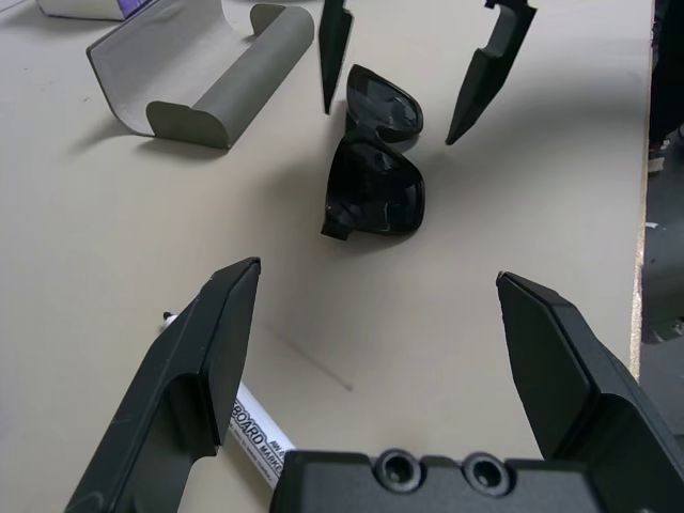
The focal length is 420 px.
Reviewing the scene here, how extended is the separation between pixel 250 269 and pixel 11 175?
0.23m

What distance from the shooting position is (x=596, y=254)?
19.9cm

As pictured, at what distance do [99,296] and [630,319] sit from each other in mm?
238

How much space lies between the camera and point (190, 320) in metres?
0.09

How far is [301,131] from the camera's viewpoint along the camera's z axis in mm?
269

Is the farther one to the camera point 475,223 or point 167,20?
point 167,20

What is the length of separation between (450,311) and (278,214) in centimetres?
10.3

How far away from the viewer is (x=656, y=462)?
0.07m

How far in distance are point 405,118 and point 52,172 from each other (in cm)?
22.0

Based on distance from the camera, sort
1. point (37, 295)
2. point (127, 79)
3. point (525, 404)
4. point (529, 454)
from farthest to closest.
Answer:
point (127, 79) > point (37, 295) > point (529, 454) > point (525, 404)

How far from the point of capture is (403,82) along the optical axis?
300 millimetres

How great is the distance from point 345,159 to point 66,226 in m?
0.16

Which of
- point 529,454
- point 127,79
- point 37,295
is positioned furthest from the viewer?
point 127,79

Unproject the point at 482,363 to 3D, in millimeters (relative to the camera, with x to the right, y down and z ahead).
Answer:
(56, 41, 166)

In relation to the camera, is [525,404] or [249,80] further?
[249,80]

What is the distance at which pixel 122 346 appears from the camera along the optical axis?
0.585 ft

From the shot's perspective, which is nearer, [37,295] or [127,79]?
[37,295]

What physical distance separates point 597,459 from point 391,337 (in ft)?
0.33

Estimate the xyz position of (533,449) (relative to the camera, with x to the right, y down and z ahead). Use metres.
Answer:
(0.067, 0.066, 0.146)

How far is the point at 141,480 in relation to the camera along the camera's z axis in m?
0.07

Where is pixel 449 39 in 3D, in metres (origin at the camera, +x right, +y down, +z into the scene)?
(0.088, -0.180, 0.338)

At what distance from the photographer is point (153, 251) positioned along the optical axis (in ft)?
0.70

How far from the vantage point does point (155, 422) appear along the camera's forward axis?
7.0 cm
